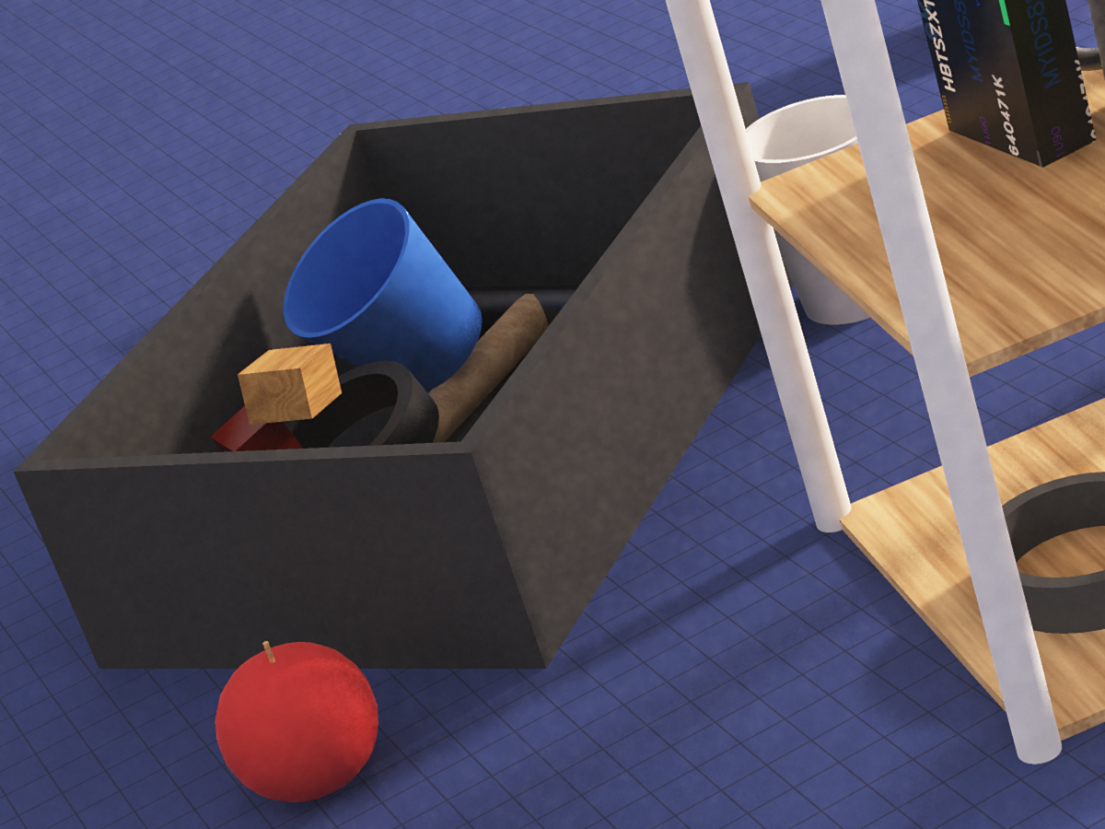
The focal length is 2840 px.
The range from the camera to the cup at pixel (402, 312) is 5.0 feet.
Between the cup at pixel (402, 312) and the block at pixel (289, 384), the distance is 0.4 feet.
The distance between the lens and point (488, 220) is 5.5 feet.
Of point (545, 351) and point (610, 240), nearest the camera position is point (545, 351).
